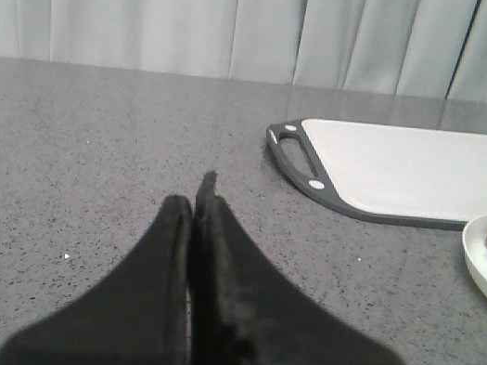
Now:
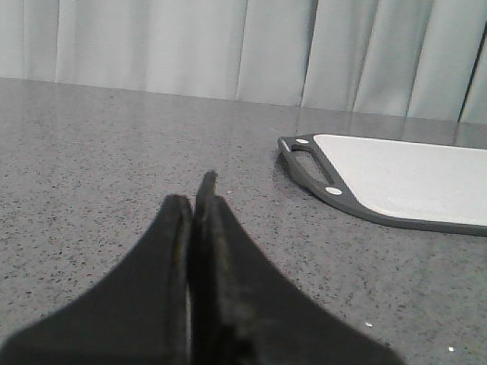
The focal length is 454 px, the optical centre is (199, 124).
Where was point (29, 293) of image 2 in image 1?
[33, 299]
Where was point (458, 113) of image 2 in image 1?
[446, 89]
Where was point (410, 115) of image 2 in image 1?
[399, 93]
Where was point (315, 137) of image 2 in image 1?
[303, 123]
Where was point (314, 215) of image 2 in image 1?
[297, 211]
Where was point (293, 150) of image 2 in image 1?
[281, 139]
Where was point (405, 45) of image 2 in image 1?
[397, 24]
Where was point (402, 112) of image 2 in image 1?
[391, 90]
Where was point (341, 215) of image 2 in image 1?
[322, 209]
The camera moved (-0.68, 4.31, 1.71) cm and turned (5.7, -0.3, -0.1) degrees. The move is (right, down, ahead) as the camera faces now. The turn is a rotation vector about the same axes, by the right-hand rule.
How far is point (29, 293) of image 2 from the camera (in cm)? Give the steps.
In image 1: (33, 299)
Lens distortion: small
With the camera's turn undone = (33, 299) rotated by (-5.7, 0.3, 0.1) degrees = (28, 352)
Parallax in y = 352 − 293 = 59 px
Pixels from centre = 352 − 124 = 228 px
Depth = (focal length × move down − pixels from centre × move ahead) / parallax = (454 × 4.31 − 228 × 1.71) / 59 = (1956.74 − 389.88) / 59 = 1566.86 / 59 = 26.6 cm
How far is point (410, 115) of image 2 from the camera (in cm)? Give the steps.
In image 1: (399, 93)
Lens distortion: small
With the camera's turn undone = (399, 93) rotated by (-5.7, 0.3, 0.1) degrees = (401, 139)
Parallax in y = 139 − 115 = 24 px
Pixels from centre = 139 − 124 = 15 px
Depth = (focal length × move down − pixels from centre × move ahead) / parallax = (454 × 4.31 − 15 × 1.71) / 24 = (1956.74 − 25.65) / 24 = 1931.09 / 24 = 80.5 cm
